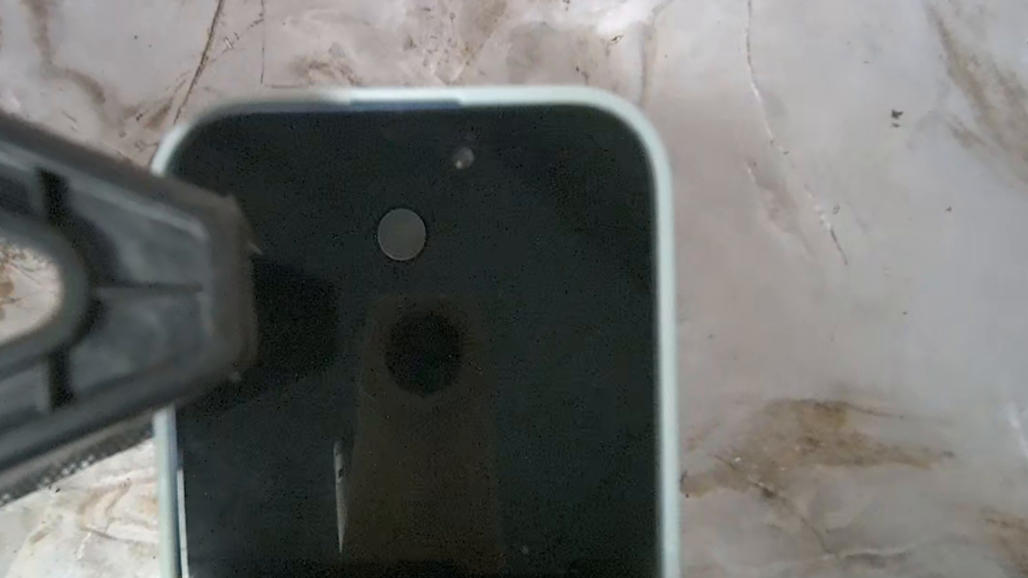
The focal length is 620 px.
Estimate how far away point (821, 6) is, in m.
0.223
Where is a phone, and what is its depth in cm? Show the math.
Position in the image: (521, 480)
Edges: (164, 511), (676, 503)
Apparent size = √((676 − 164)² + (511 − 503)²) = 512 px
True size ≈ 7.5 cm
Depth = focal length × true size ÷ apparent size = 620 × 7.5 ÷ 512 = 9.1 cm
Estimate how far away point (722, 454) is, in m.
0.202
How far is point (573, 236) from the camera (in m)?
0.089
